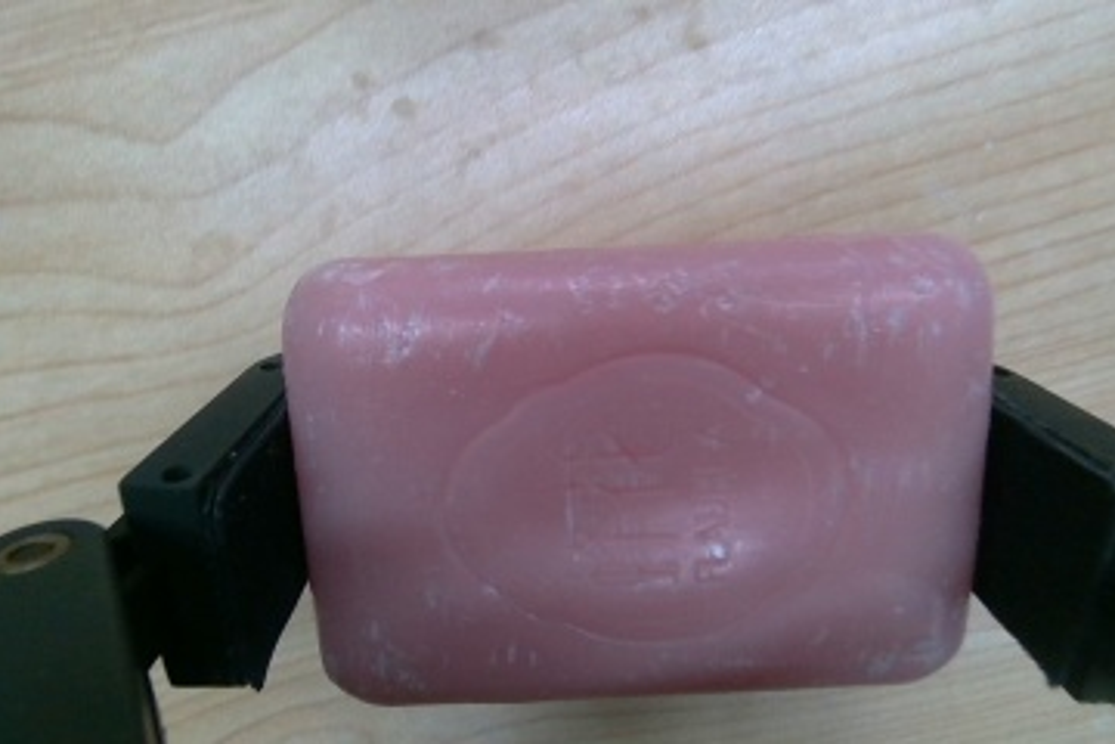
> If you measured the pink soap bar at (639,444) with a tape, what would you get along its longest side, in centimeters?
7.7
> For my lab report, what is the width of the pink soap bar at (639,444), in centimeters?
5.1
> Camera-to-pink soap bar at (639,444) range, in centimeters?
7.2
